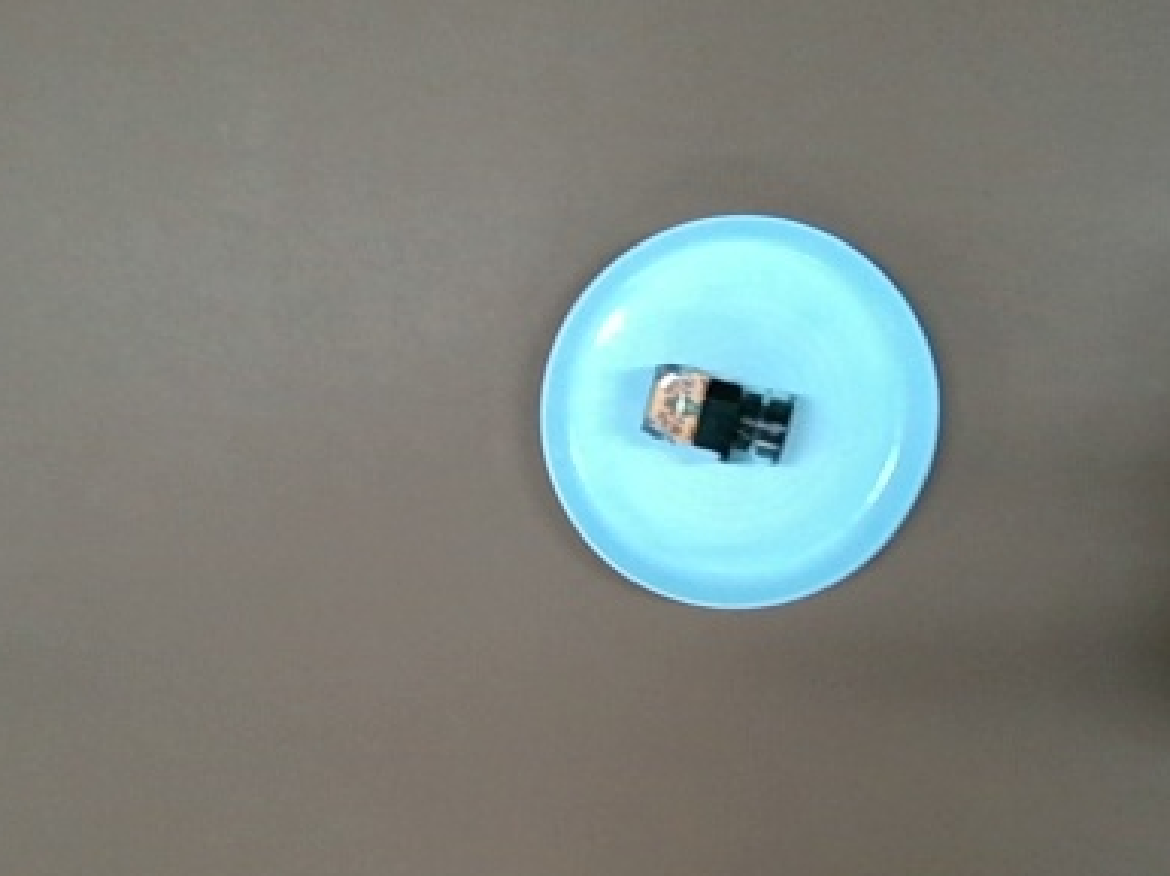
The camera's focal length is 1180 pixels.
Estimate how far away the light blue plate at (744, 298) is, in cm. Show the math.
Real size ≈ 18.6 cm
Opposite edges: (541, 412), (938, 412)
Apparent size = 938 - 541 = 397 px
Depth = focal length · real size / apparent size = 1180 · 18.6 / 397 = 55.3 cm
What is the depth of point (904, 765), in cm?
59.4
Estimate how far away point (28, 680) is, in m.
0.66
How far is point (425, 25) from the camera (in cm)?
56.0
